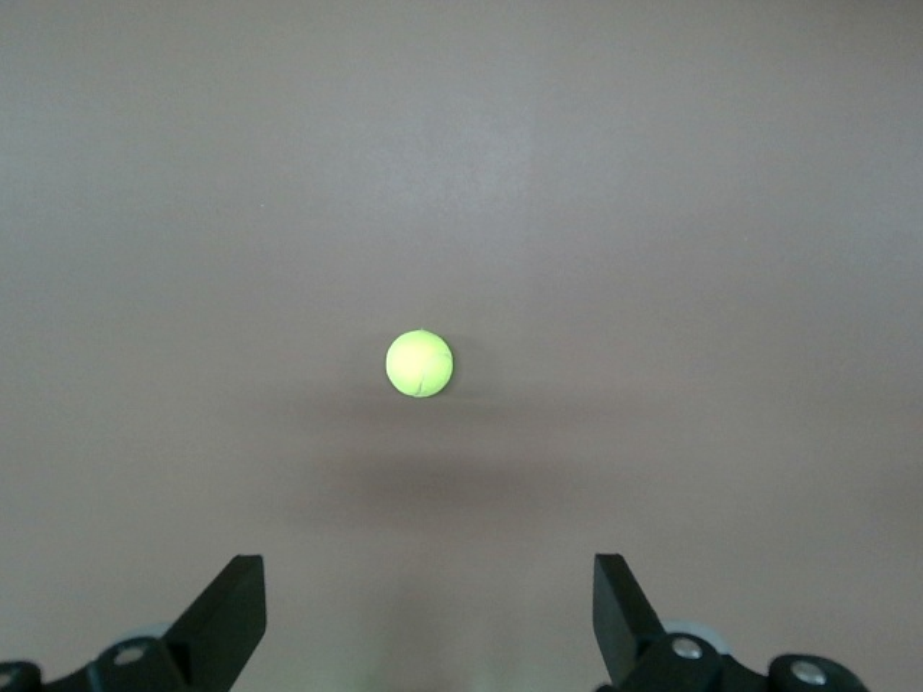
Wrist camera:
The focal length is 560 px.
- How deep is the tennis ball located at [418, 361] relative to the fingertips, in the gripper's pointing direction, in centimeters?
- Something like 36.9 cm.
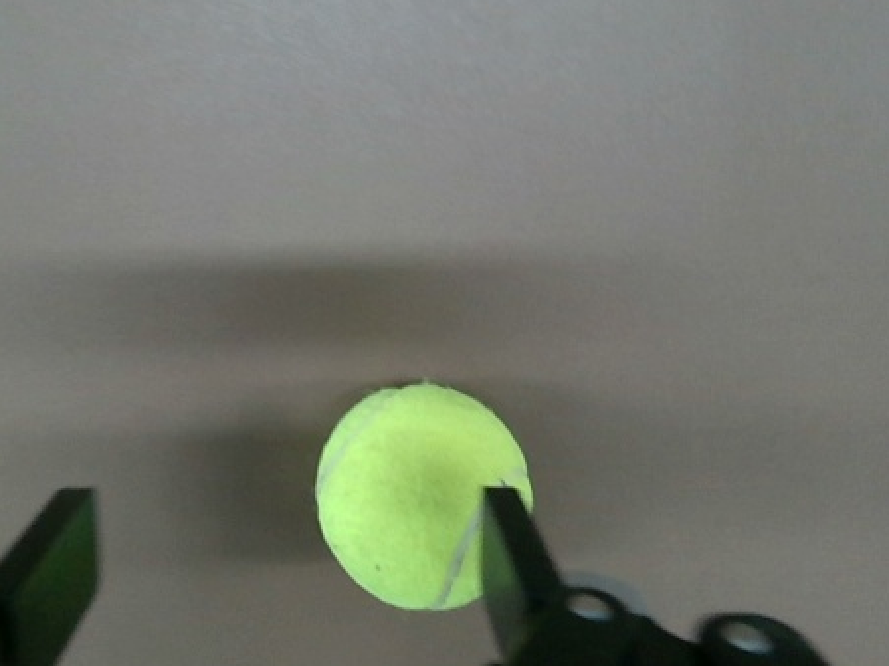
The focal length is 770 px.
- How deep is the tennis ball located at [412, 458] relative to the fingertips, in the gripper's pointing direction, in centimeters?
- Something like 4.3 cm.
